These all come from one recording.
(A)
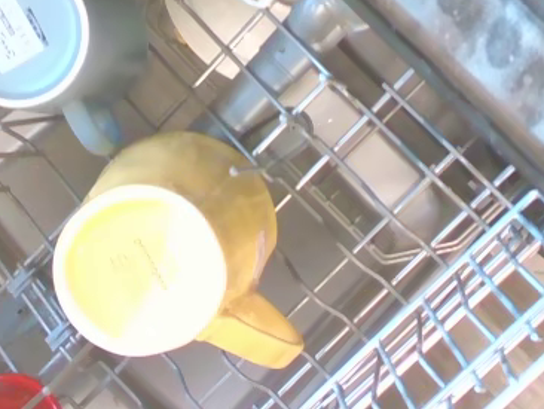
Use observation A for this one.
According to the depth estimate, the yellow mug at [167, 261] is 16 inches from the camera.
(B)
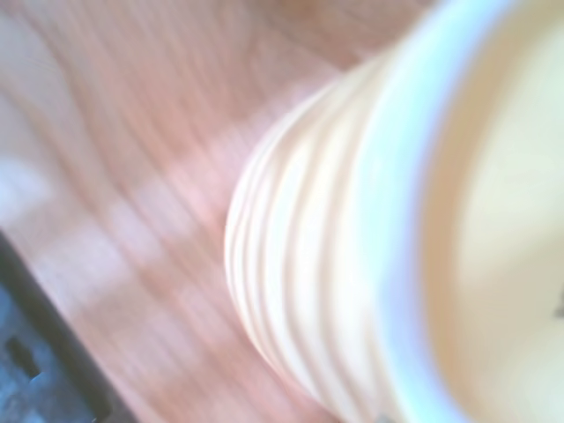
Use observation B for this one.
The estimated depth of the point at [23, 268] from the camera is 9 inches.
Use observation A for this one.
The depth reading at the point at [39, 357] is 23 inches.
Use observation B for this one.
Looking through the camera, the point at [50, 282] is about 9 inches away.
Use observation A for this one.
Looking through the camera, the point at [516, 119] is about 11 inches away.
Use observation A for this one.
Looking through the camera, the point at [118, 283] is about 16 inches away.
